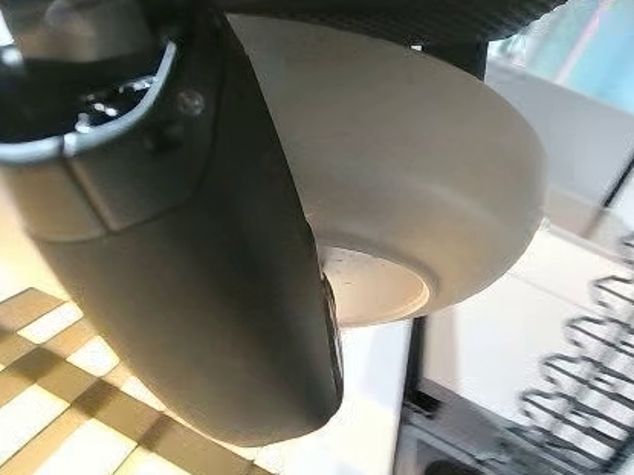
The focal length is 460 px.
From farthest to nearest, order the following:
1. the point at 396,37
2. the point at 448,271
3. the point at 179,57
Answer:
the point at 448,271
the point at 396,37
the point at 179,57

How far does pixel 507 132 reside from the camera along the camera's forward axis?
0.097m

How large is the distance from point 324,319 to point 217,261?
31 millimetres

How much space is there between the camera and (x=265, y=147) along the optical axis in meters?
0.061

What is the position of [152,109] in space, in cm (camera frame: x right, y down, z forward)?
(-1.8, -1.4, 5.0)

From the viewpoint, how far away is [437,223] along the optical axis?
0.344 feet

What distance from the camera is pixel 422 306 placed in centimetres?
16.2

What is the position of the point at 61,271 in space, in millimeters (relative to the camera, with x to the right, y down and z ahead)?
(-33, 4, 61)

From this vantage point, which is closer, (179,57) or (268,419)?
(179,57)

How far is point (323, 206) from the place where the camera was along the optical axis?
9.0 cm

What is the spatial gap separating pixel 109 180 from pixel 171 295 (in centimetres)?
1.7

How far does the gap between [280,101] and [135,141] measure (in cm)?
3.5

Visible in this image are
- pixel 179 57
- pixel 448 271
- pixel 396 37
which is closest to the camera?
pixel 179 57

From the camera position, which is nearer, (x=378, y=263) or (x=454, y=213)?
(x=454, y=213)

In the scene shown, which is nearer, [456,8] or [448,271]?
[456,8]

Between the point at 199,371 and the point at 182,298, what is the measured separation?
0.016m

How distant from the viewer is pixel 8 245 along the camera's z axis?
0.379 ft

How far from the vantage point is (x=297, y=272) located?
70 mm

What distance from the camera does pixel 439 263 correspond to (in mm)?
117

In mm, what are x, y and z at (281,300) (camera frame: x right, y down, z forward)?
(-5, 9, 68)

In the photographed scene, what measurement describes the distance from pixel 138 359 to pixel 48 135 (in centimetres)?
3.4

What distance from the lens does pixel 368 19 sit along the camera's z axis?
0.074 metres

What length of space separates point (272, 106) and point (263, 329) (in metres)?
0.038
